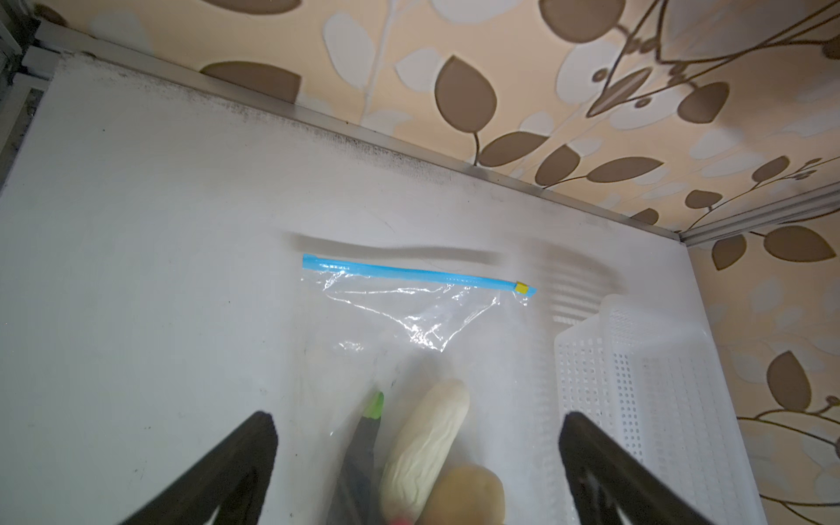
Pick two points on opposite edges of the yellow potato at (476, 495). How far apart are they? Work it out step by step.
True size ≈ 7.1 cm
Opposite edges: (430, 495), (503, 495)
Size in the image = 503 - 430 = 73 px
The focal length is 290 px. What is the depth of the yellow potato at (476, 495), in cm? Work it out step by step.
Distance from the camera = focal length * true size / size in the image = 290 * 7.1 / 73 = 28.2 cm
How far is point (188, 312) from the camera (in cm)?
24.8
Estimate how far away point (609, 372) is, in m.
0.313
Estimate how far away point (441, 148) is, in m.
0.442
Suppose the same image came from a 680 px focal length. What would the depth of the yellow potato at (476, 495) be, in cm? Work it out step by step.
Distance from the camera = focal length * true size / size in the image = 680 * 7.1 / 73 = 66.1 cm
